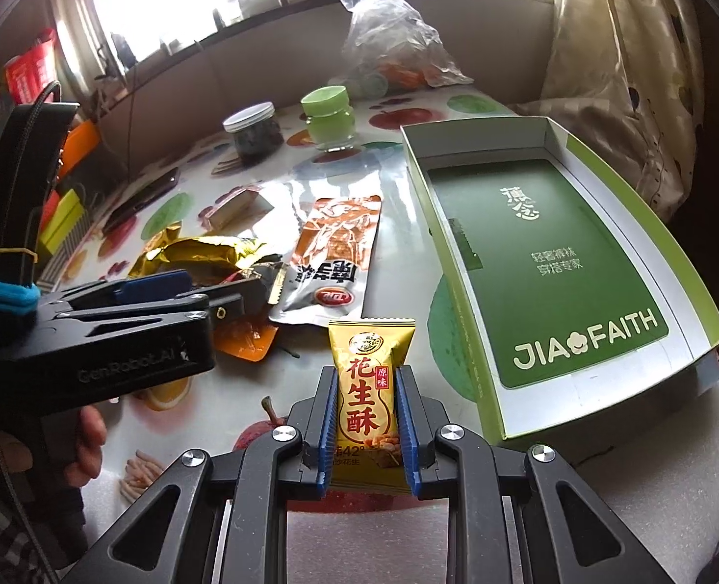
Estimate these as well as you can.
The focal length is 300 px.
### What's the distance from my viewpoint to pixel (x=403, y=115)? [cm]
34 cm

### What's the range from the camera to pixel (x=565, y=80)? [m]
0.41 m

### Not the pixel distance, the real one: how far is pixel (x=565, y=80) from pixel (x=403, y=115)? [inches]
17 in

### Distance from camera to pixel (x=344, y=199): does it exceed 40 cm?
nope

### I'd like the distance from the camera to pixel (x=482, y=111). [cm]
32 cm

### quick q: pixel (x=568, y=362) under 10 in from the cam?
yep

